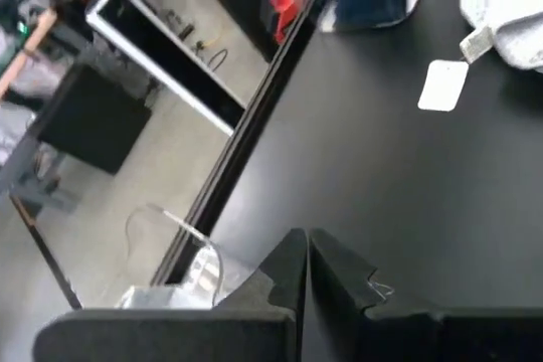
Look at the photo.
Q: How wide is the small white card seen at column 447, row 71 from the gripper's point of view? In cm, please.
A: About 3.6 cm.
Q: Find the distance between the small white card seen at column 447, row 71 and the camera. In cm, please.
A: About 33.1 cm.
